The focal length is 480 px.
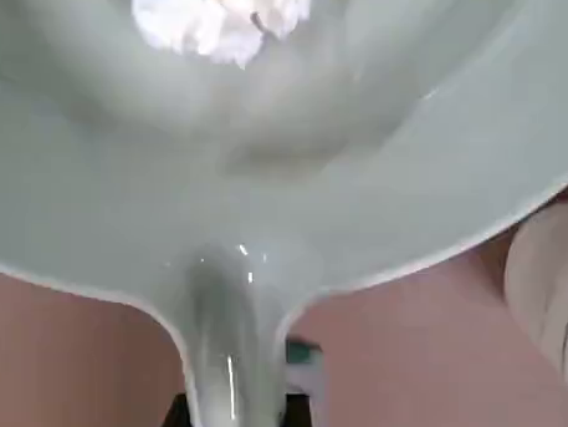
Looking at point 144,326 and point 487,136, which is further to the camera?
point 144,326

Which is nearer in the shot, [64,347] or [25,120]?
[25,120]

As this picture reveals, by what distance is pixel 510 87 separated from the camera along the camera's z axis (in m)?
0.15

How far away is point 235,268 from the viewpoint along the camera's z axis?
0.15 meters

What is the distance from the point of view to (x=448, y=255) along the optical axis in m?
0.13

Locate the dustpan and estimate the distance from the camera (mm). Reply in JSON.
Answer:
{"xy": [231, 212], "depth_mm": 168}

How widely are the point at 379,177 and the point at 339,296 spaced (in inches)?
12.27

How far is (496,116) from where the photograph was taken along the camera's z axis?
0.15 meters

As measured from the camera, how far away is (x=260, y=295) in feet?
0.49

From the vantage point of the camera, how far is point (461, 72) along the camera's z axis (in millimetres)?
165

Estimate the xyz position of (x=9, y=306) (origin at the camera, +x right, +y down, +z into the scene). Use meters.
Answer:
(-0.275, 0.093, 0.467)

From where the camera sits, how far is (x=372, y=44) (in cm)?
17.2

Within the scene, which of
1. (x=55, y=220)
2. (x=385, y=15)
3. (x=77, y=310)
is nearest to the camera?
(x=55, y=220)

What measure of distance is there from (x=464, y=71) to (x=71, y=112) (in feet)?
0.45

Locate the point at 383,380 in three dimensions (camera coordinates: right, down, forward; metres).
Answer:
(0.102, 0.171, 0.487)

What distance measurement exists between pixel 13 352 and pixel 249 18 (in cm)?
46.5

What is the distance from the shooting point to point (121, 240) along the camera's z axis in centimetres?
15.1

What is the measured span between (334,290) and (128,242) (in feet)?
0.22
